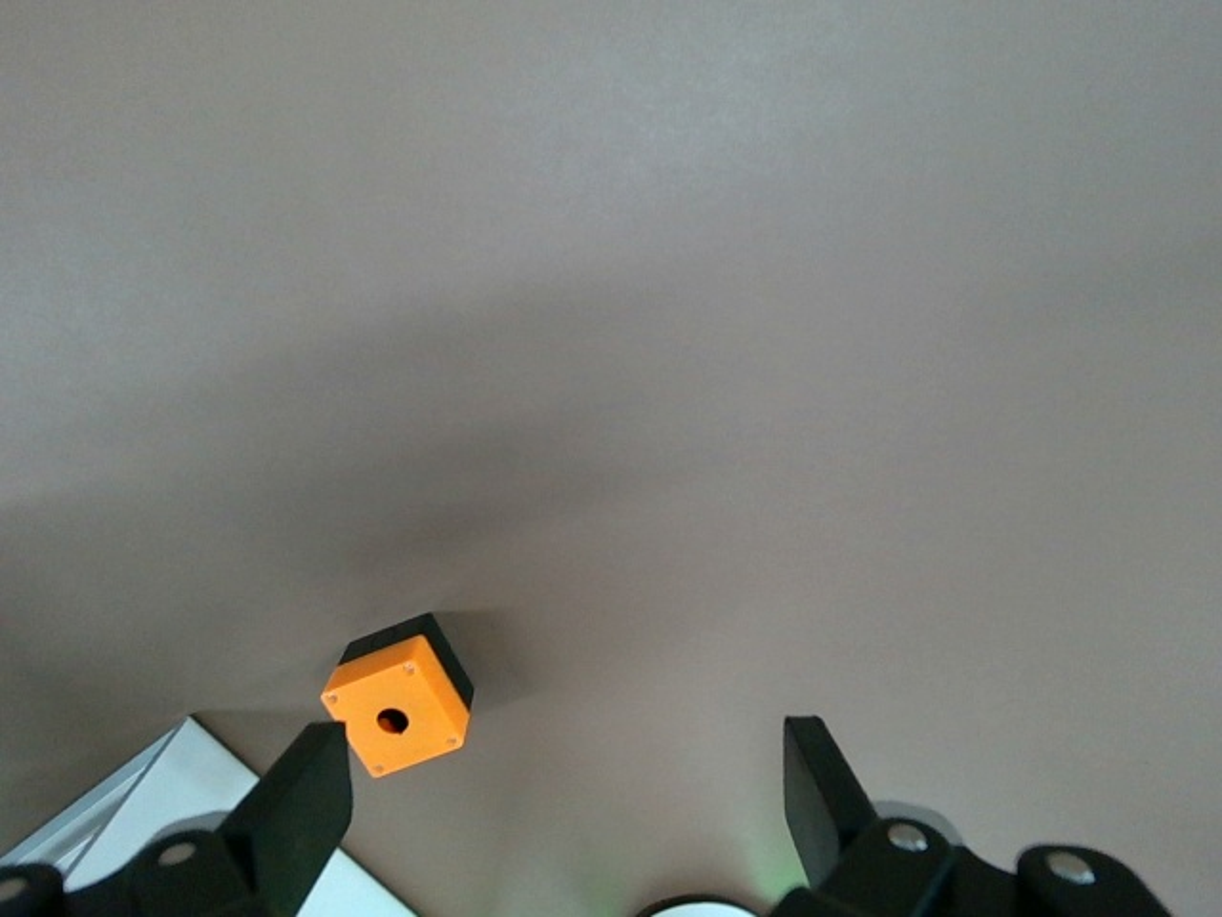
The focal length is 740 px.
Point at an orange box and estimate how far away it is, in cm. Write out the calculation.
Pixel: (401, 692)
Edges: (369, 636), (429, 757)
Apparent size = √((429 - 369)² + (757 - 636)²) = 135 px
True size ≈ 9.8 cm
Distance = focal length · true size / apparent size = 740 · 9.8 / 135 = 53.7 cm
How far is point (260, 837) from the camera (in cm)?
11.5
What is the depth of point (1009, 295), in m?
0.488
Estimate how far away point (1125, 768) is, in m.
0.628
